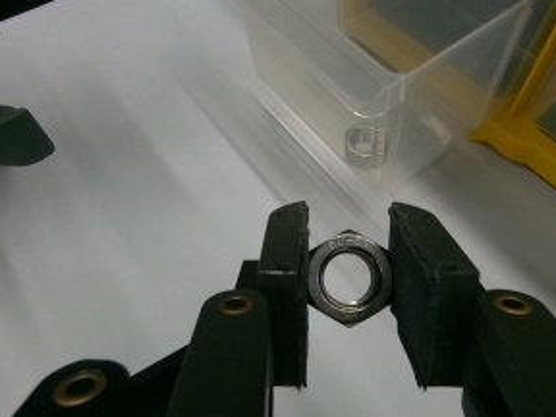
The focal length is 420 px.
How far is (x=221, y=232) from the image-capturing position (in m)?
0.228

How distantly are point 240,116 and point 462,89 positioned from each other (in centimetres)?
14.4

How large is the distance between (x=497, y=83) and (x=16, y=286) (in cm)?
25.6

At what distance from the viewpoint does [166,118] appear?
275 mm

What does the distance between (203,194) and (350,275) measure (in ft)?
0.312

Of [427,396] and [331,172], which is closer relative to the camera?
[427,396]

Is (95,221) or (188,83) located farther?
(188,83)

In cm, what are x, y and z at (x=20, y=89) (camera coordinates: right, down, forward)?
(-17.6, -8.1, 30.2)

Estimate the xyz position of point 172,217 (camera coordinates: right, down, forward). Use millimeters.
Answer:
(-57, 5, 237)

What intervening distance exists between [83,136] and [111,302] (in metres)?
0.116

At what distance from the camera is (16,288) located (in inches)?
8.86

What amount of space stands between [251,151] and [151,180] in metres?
0.061

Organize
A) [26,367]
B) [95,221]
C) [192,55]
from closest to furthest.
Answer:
[26,367] → [95,221] → [192,55]

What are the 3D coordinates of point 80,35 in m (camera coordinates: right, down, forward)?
(-0.147, -0.129, 0.326)

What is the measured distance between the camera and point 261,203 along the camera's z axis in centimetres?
23.5

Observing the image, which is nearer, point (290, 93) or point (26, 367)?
point (26, 367)

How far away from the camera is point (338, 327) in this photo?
195 mm

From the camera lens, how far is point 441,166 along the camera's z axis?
0.233 metres

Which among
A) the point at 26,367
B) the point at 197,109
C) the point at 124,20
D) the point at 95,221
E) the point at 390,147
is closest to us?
the point at 390,147

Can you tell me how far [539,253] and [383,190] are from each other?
85 mm

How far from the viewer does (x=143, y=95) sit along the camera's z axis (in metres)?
0.287

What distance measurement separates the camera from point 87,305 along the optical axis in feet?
0.708

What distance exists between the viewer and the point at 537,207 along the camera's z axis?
0.697 feet
